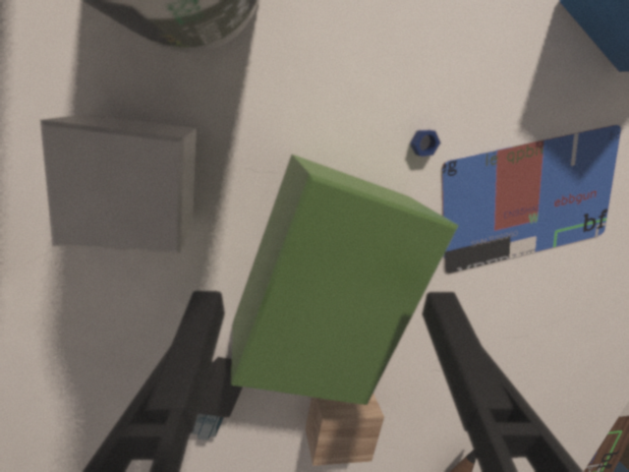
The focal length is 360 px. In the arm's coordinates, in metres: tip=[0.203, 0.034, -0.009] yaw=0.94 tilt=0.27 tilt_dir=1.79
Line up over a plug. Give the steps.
Plug: pixel (216, 399)
Spot straight below the gripper: (322, 297)
Gap right in the picture ≈ -0.040 m
Gap up in the picture ≈ -0.062 m
Picture right, in the arm's axes = (cos(yaw), sin(yaw)) = (cos(0.94), sin(0.94)) = (0.590, 0.808)
Picture up, in the arm's axes = (-sin(yaw), cos(yaw)) = (-0.808, 0.590)
Move = gap right * picture right + gap up * picture up = -0.040 * (0.590, 0.808) + (-0.062) * (-0.808, 0.590) = (0.026, -0.069) m
Target = tip + move = (0.203, 0.034) + (0.026, -0.069) = (0.229, -0.035) m
Distance to move = sqrt(0.026^2 + (-0.069)^2) = 0.074 m
Lined up before the move (within 0.02 m)? 0.074 >= 0.02, so no
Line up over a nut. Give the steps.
Nut: pixel (431, 146)
Spot straight below the gripper: (322, 297)
Gap right in the picture ≈ 0.052 m
Gap up in the picture ≈ 0.042 m
Picture right, in the arm's axes = (cos(yaw), sin(yaw)) = (cos(0.94), sin(0.94)) = (0.590, 0.808)
Picture up, in the arm's axes = (-sin(yaw), cos(yaw)) = (-0.808, 0.590)
Move = gap right * picture right + gap up * picture up = 0.052 * (0.590, 0.808) + 0.042 * (-0.808, 0.590) = (-0.003, 0.067) m
Target = tip + move = (0.203, 0.034) + (-0.003, 0.067) = (0.200, 0.101) m
Distance to move = sqrt((-0.003)^2 + 0.067^2) = 0.067 m
Lined up before the move (within 0.02 m)? 0.067 >= 0.02, so no
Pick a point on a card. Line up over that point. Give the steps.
Card: pixel (528, 197)
Spot straight below the gripper: (322, 297)
Gap right in the picture ≈ 0.103 m
Gap up in the picture ≈ 0.018 m
Picture right, in the arm's axes = (cos(yaw), sin(yaw)) = (cos(0.94), sin(0.94)) = (0.590, 0.808)
Picture up, in the arm's axes = (-sin(yaw), cos(yaw)) = (-0.808, 0.590)
Move = gap right * picture right + gap up * picture up = 0.103 * (0.590, 0.808) + 0.018 * (-0.808, 0.590) = (0.046, 0.094) m
Target = tip + move = (0.203, 0.034) + (0.046, 0.094) = (0.249, 0.128) m
Distance to move = sqrt(0.046^2 + 0.094^2) = 0.105 m
Lined up before the move (within 0.02 m)? 0.105 >= 0.02, so no
